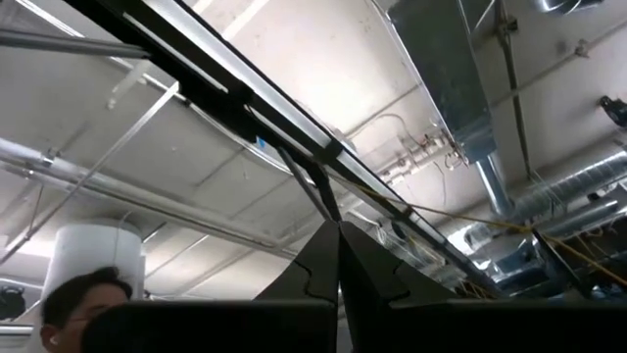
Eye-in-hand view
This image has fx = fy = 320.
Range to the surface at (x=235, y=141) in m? Around 2.70 m.
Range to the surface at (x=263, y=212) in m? Around 3.53 m.
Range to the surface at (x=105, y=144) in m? Around 2.15 m.
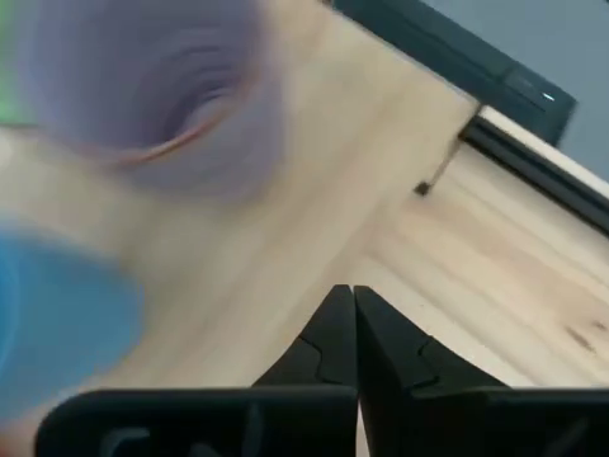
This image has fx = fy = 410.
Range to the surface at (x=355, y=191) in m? Around 0.21 m.
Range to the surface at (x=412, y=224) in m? Around 0.35 m.
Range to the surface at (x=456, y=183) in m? Around 0.35 m.
